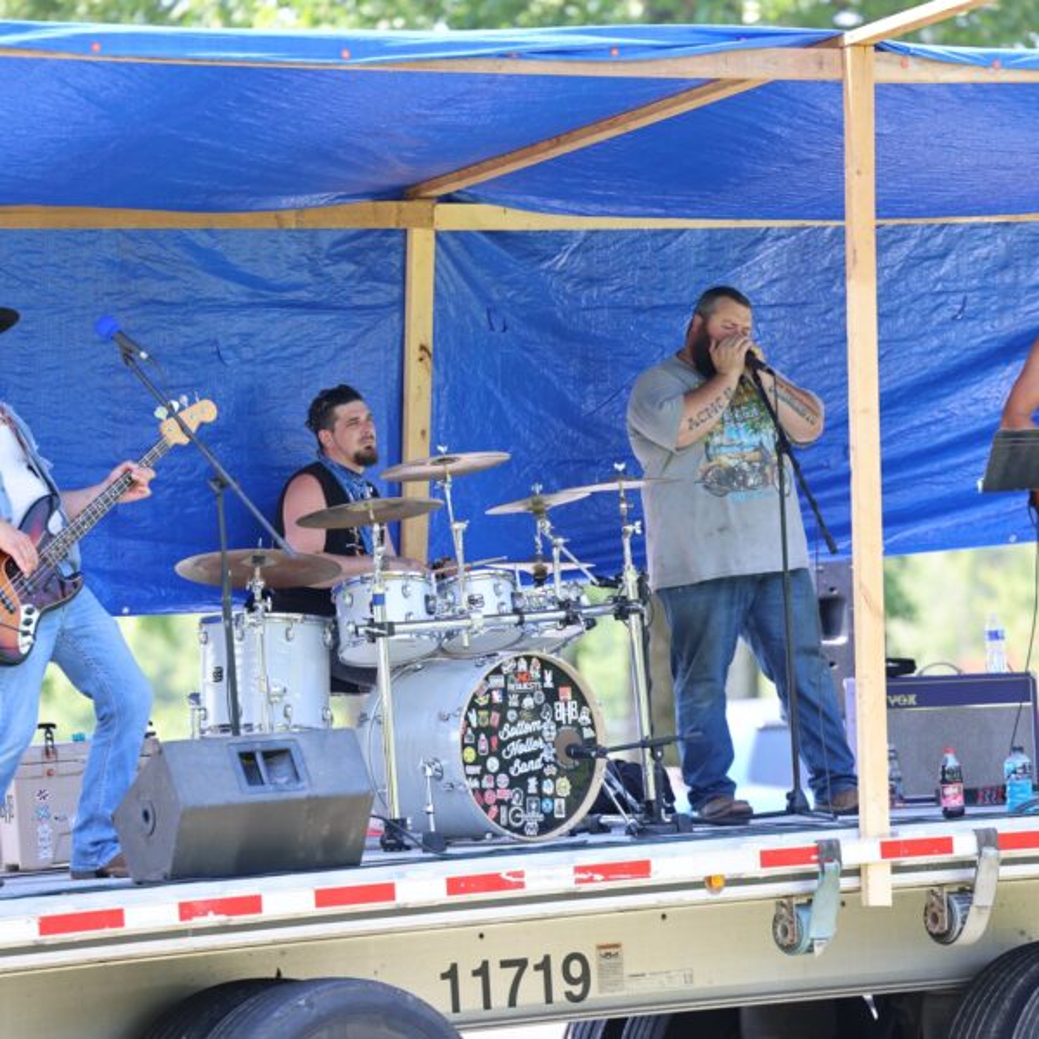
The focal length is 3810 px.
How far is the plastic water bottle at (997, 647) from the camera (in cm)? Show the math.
Endpoints: (994, 614), (997, 673)
Actual size ≈ 23.4 cm
Apparent size = sqrt((997 - 994)^2 + (673 - 614)^2) = 59 px
Depth = focal length * actual size / apparent size = 3810 * 23.4 / 59 = 1511.1 cm
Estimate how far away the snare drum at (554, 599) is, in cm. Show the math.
Endpoints: (515, 602), (588, 602)
Actual size ≈ 24.5 cm
Apparent size = 588 - 515 = 73 px
Depth = focal length * actual size / apparent size = 3810 * 24.5 / 73 = 1278.7 cm
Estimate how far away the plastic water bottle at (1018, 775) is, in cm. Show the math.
Endpoints: (1017, 747), (1020, 809)
Actual size ≈ 22.4 cm
Apparent size = sqrt((1020 - 1017)^2 + (809 - 747)^2) = 62 px
Depth = focal length * actual size / apparent size = 3810 * 22.4 / 62 = 1376.5 cm
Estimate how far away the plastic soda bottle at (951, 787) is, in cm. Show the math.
Endpoints: (951, 748), (951, 818)
Actual size ≈ 22.6 cm
Apparent size = 818 - 748 = 70 px
Depth = focal length * actual size / apparent size = 3810 * 22.6 / 70 = 1230.1 cm
